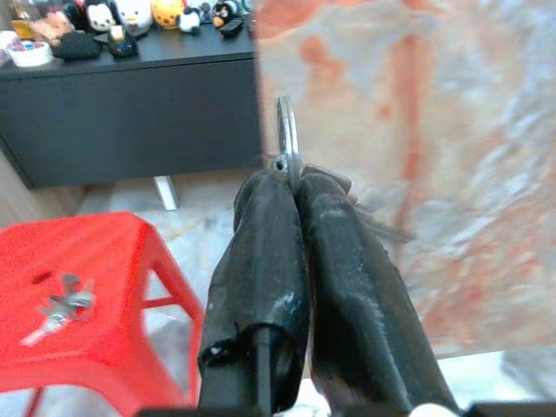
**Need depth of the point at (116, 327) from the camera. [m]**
roughly 0.45 m

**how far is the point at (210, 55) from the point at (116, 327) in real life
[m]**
roughly 0.68 m

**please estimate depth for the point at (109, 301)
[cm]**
roughly 49 cm

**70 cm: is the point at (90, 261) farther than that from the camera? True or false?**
false

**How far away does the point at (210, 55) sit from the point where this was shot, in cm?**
roughly 88 cm

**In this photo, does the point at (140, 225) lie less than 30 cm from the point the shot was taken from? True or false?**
false

